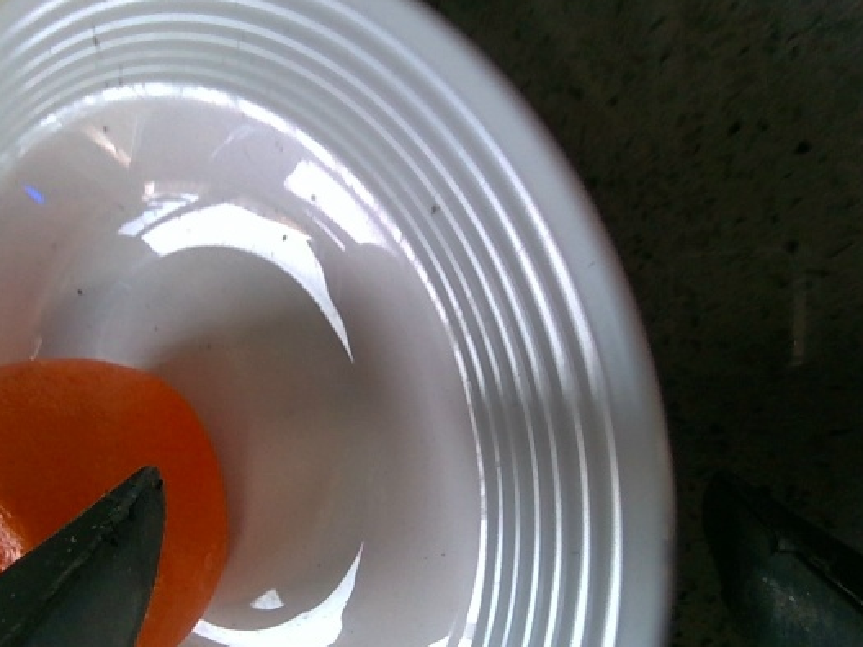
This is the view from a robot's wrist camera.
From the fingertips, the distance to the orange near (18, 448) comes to 0.077 meters.
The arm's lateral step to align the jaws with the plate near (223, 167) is 0.042 meters to the left.
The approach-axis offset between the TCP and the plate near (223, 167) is 0.062 meters.
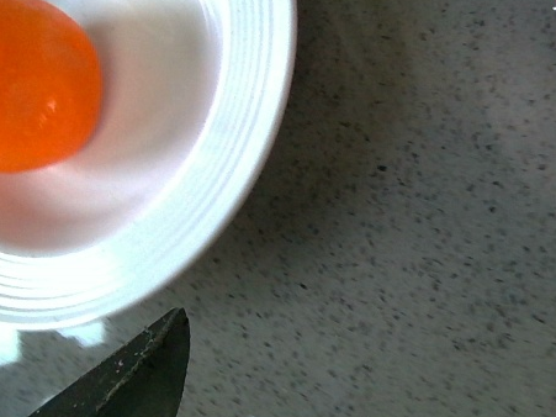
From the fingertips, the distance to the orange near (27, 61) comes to 0.169 meters.
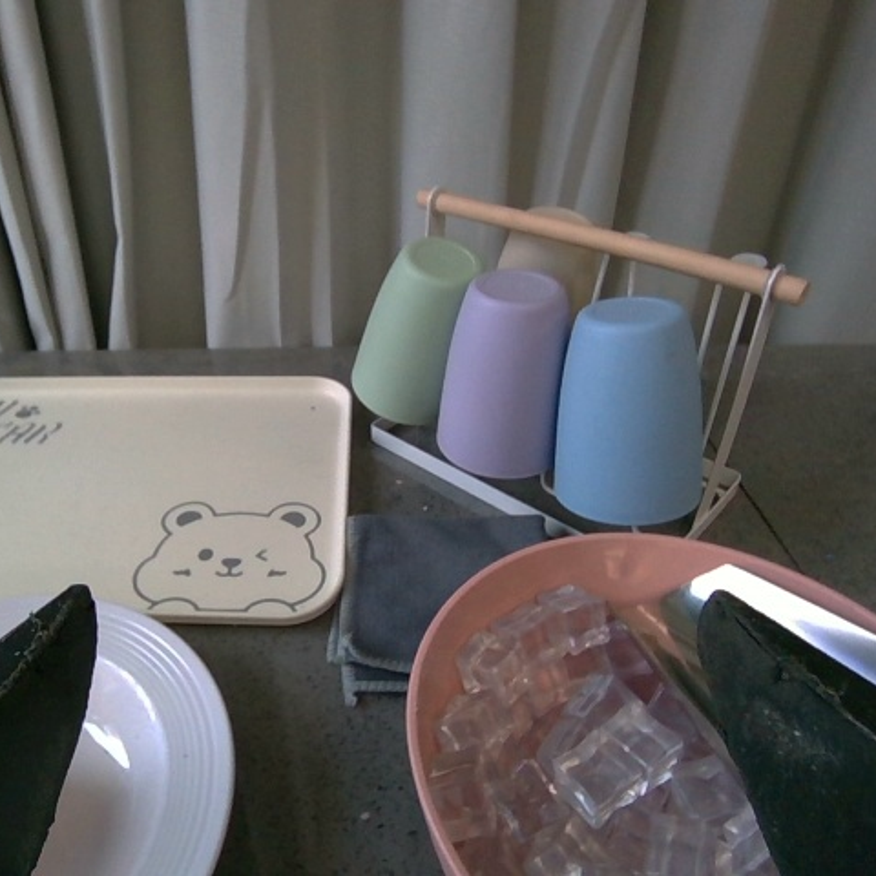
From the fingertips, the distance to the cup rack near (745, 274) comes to 0.350 meters.
